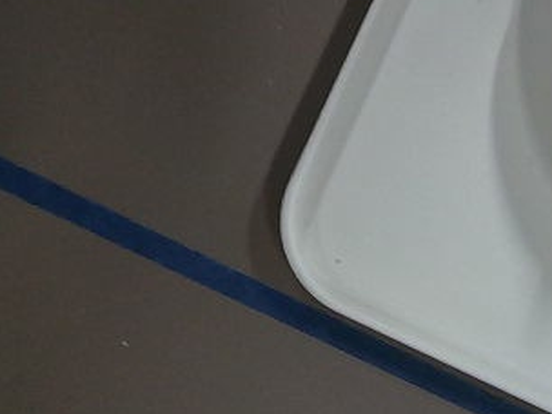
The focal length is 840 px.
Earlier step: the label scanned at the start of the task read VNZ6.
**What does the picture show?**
The rounded corner of a white tray-like object rests on a dark brownish-grey surface, beside a diagonal strip of blue tape.

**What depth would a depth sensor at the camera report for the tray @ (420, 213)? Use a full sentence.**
The picture puts the tray @ (420, 213) at a depth of 32.6 centimeters.

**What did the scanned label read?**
VNZ6

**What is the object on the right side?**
A white tray-like object

